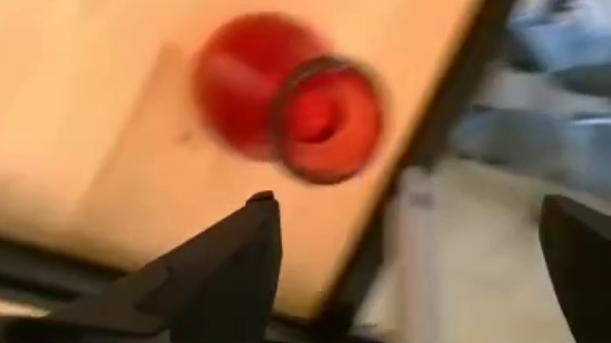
How far sideways must you move the gripper to be aligned with the round red vase near column 288, row 98, in cm? Just the number. Positive means right.
-3.6
The round red vase near column 288, row 98: how far above or below the gripper axis, as the wrist camera sees it, in cm? Just the number. Use signs: + is up.
+0.5
Determine if the end effector, advanced 10 cm along its pointing direction, would still be short of the round red vase near column 288, row 98. (Y/N)
N
